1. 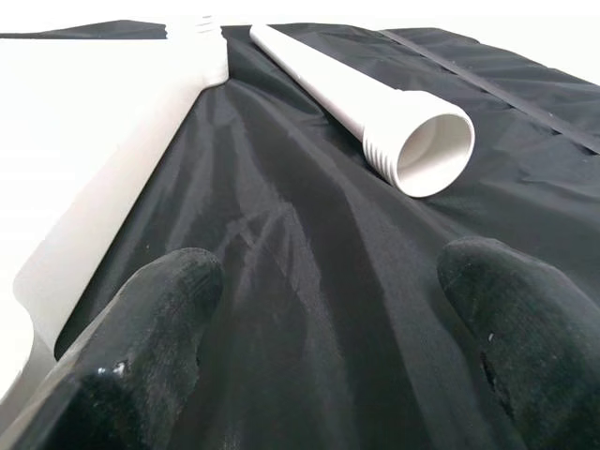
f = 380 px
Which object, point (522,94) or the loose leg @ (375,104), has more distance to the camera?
point (522,94)
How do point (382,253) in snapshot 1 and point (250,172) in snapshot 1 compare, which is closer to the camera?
point (382,253) in snapshot 1
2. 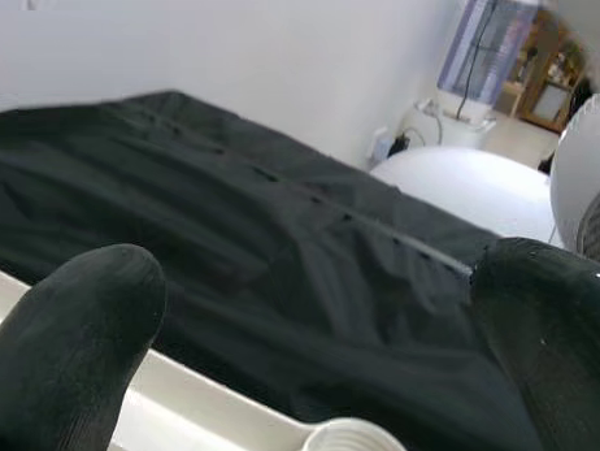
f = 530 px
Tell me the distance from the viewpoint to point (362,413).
28.6 cm
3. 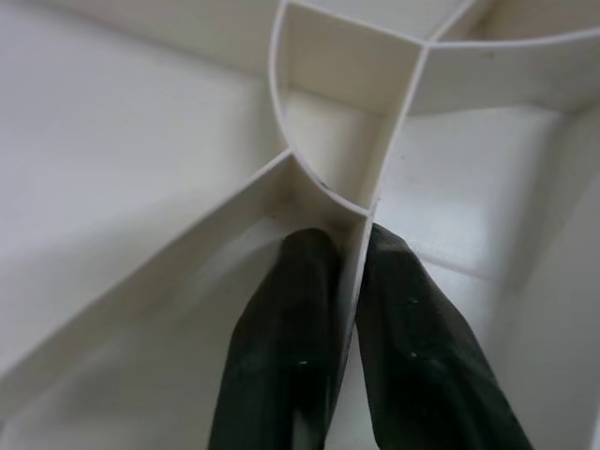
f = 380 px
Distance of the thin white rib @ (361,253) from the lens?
7.5 cm
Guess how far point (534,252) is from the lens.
10.4 cm
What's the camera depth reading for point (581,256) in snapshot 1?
15.2 cm
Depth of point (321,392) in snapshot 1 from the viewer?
11.0 cm
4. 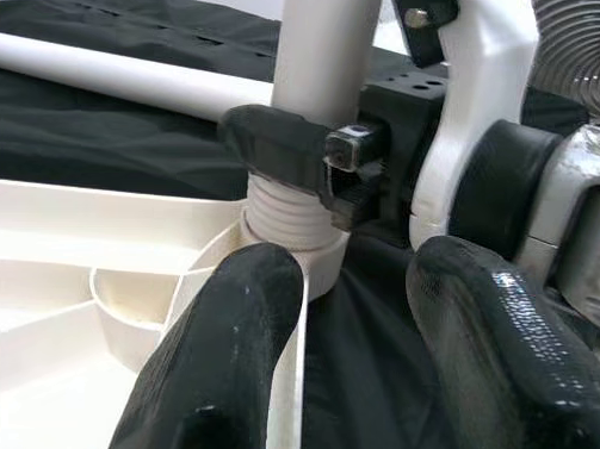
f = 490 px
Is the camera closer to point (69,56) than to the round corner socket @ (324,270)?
no
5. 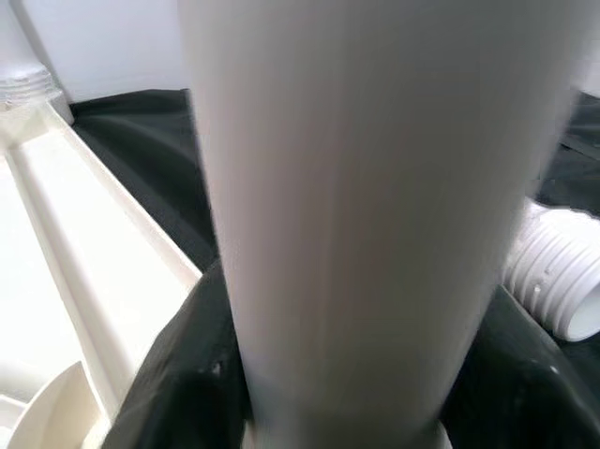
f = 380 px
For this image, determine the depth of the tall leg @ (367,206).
4.7 cm
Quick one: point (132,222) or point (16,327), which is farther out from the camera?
point (132,222)
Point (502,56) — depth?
3.9 cm
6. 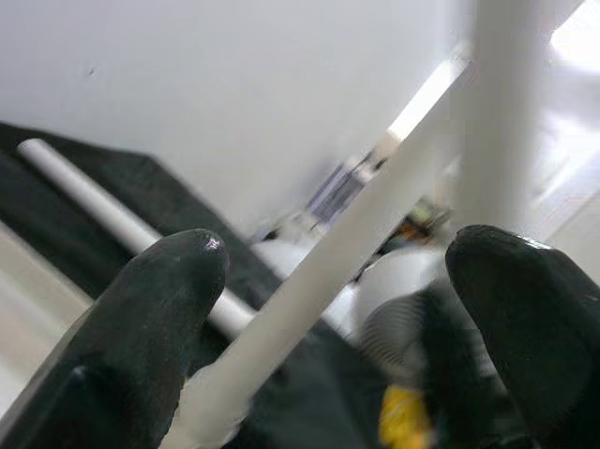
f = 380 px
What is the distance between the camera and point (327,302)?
16.5 cm
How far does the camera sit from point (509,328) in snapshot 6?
7.6 cm
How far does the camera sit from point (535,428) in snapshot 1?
6.6 cm
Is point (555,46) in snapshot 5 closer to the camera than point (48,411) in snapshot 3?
yes
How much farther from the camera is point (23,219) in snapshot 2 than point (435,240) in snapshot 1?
18.7 cm
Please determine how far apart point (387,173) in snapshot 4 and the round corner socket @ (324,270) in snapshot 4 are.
9.4 cm
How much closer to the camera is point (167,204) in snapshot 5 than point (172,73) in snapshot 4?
13.6 cm
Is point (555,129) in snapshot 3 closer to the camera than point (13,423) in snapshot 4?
yes
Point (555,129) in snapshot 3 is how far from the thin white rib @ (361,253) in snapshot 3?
7.7 cm
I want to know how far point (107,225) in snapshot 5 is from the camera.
22.8 cm
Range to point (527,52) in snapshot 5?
3.9 cm
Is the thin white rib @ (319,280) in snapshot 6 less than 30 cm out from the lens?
yes
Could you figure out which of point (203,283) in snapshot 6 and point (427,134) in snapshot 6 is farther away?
point (427,134) in snapshot 6
